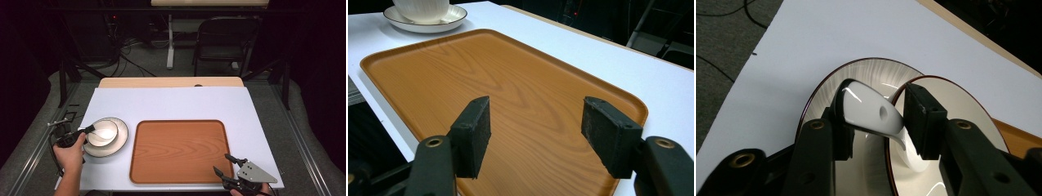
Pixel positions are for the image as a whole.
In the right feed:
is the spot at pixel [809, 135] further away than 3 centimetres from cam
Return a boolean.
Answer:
True
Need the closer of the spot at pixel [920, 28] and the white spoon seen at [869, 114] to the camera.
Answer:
The white spoon seen at [869, 114].
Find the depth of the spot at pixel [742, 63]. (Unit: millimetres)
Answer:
Approx. 760 millimetres.
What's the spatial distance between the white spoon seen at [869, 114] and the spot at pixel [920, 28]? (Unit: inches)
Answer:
Approx. 10 inches.
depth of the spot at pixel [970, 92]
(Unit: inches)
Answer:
Approx. 11 inches.
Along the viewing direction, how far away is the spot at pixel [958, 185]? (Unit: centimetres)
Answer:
Approx. 6 centimetres.
